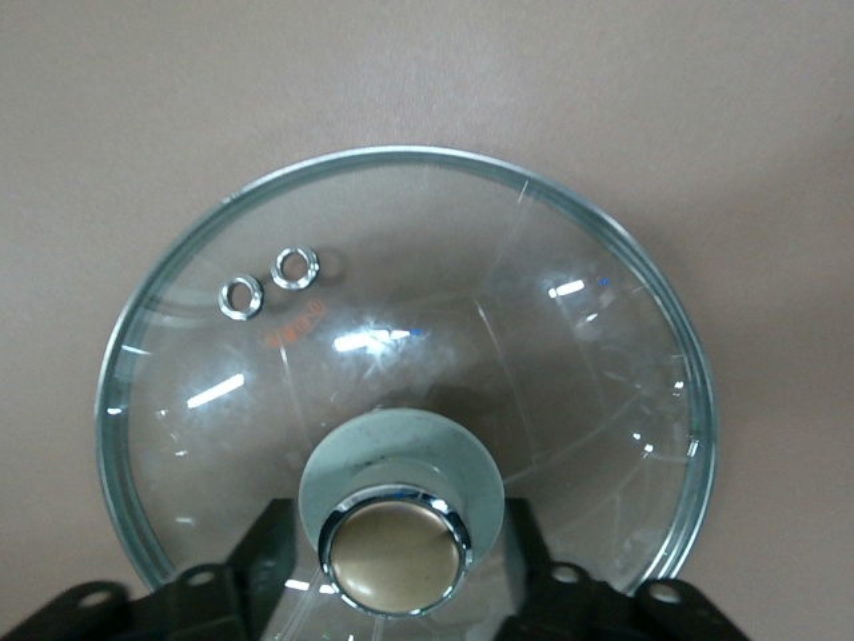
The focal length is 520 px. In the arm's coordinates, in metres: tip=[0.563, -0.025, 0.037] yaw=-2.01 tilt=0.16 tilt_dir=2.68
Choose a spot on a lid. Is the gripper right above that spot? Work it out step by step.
Lid: pixel (441, 281)
Where the gripper would land: (398, 521)
Gap right in the picture ~ 0.015 m
Gap up in the picture ~ 0.070 m
Picture right, in the arm's axes = (cos(yaw), sin(yaw)) = (cos(-2.01), sin(-2.01)) = (-0.425, -0.905)
Picture up, in the arm's axes = (-sin(yaw), cos(yaw)) = (0.905, -0.425)
Move = gap right * picture right + gap up * picture up = 0.015 * (-0.425, -0.905) + 0.070 * (0.905, -0.425) = (0.057, -0.043) m
New position = tip + move = (0.563, -0.025) + (0.057, -0.043) = (0.620, -0.068) m
Distance to move = sqrt(0.057**2 + (-0.043)**2) = 0.071 m
Lined up (within 0.02 m)? 0.071 >= 0.02, so no
